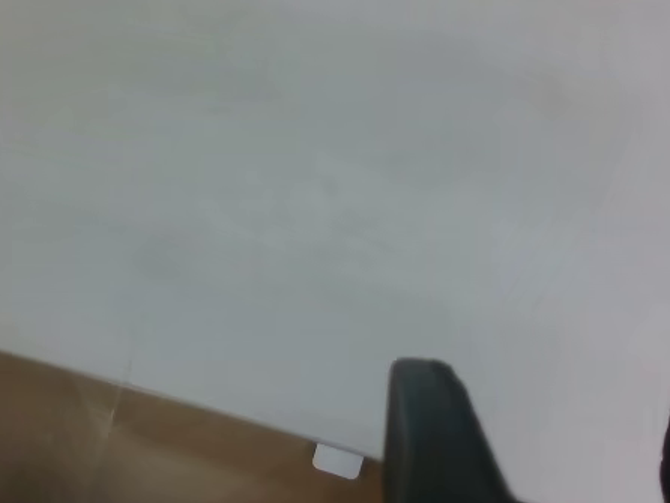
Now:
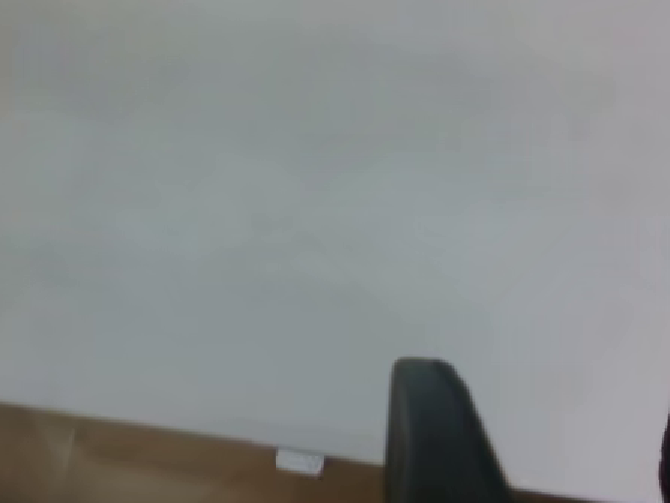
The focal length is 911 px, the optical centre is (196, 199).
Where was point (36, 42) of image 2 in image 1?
[143, 22]
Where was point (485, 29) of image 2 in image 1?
[600, 50]
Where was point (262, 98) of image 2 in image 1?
[363, 98]
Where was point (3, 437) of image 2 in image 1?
[47, 405]
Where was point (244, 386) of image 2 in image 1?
[317, 385]
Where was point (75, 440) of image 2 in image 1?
[117, 417]
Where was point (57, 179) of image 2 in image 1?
[151, 159]
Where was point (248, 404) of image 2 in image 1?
[320, 403]
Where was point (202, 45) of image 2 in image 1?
[307, 40]
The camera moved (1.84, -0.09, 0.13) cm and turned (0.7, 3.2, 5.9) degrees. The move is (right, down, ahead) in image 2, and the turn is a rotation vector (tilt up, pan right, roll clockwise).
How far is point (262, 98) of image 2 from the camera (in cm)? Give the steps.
In image 1: (363, 98)
Lens distortion: small
Corrected for the turn = (363, 98) rotated by (-0.7, -3.2, -5.9) degrees = (300, 96)
Parallax in x = 300 − 262 = 38 px
Pixels from centre = 300 − 196 = 104 px
Depth = (focal length × move right − pixels from centre × move ahead) ÷ parallax = (911 × 1.84 − 104 × 0.13) ÷ 38 = (1676.24 − 13.52) ÷ 38 = 1662.72 ÷ 38 = 43.8 cm
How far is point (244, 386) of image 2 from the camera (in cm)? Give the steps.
In image 1: (317, 385)
Lens distortion: small
Corrected for the turn = (317, 385) rotated by (-0.7, -3.2, -5.9) degrees = (285, 385)
Parallax in x = 285 − 244 = 41 px
Pixels from centre = 285 − 196 = 89 px
Depth = (focal length × move right − pixels from centre × move ahead) ÷ parallax = (911 × 1.84 − 89 × 0.13) ÷ 41 = (1676.24 − 11.57) ÷ 41 = 1664.67 ÷ 41 = 40.6 cm
